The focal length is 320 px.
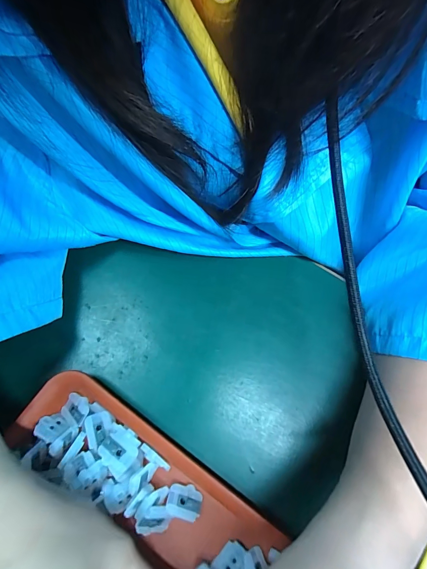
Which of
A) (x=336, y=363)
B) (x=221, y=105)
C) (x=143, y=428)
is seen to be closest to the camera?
(x=221, y=105)

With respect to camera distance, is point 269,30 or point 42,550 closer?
point 42,550

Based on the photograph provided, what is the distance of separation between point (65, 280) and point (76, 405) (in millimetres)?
87

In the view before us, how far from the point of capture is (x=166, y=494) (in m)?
0.19

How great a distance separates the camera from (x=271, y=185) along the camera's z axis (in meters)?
0.18

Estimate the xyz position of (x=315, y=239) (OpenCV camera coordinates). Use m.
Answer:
(0.069, -0.030, 0.217)

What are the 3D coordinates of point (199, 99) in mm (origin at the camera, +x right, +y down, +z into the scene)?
(-7, -100, 175)

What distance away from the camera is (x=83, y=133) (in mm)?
179

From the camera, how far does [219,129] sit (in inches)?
7.23

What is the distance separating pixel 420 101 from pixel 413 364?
131 mm

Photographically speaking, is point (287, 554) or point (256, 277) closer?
point (287, 554)

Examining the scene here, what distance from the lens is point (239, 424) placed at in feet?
0.70

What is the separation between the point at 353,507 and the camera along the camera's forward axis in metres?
0.14

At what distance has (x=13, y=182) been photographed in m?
0.20

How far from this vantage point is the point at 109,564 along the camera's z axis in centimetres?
14.1

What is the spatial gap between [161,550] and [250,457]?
7.3 cm

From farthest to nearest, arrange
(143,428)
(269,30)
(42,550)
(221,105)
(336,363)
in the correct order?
1. (336,363)
2. (143,428)
3. (221,105)
4. (269,30)
5. (42,550)

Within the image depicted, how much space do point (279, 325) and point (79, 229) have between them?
0.511ft

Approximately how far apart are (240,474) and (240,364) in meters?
0.07

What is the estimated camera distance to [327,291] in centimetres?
24.4

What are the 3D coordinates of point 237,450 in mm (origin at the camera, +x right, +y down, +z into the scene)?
(15, 107, 209)

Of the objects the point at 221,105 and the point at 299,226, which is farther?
the point at 299,226

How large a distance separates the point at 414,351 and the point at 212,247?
0.14 m
